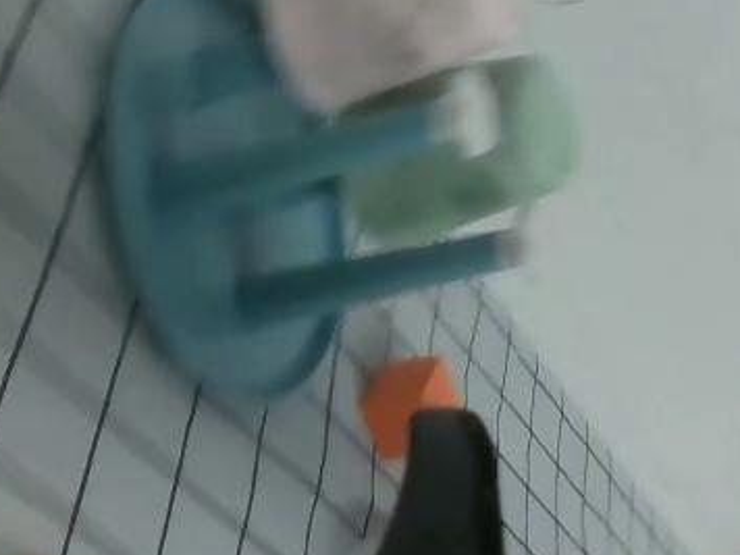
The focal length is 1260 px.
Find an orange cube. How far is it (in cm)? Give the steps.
Position in the image: (406, 387)
Endpoints: (370, 431), (444, 365)
Size in pixels = sqrt((444 - 370)**2 + (431 - 365)**2) = 99 px
True size ~ 5.1 cm
Depth = focal length * true size / size in pixels = 1260 * 5.1 / 99 = 64.9 cm
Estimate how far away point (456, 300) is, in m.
0.798
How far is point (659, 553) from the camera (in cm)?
106.6
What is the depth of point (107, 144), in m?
0.490
